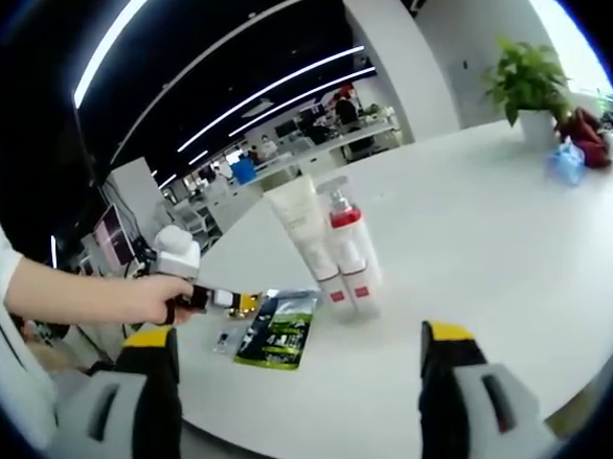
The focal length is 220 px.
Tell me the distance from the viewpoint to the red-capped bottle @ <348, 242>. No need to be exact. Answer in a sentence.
The camera is separated from the red-capped bottle @ <348, 242> by 9 inches.
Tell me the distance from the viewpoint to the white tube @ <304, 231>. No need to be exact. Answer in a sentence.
The camera is separated from the white tube @ <304, 231> by 10 inches.
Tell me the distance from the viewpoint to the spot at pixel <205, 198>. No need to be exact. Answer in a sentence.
The camera is separated from the spot at pixel <205, 198> by 123 inches.
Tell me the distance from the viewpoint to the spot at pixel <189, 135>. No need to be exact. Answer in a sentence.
The camera is separated from the spot at pixel <189, 135> by 171 inches.
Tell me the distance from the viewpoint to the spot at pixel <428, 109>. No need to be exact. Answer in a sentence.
The camera is separated from the spot at pixel <428, 109> by 80 inches.
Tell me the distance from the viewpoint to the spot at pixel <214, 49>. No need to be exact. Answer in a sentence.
The camera is separated from the spot at pixel <214, 49> by 79 inches.
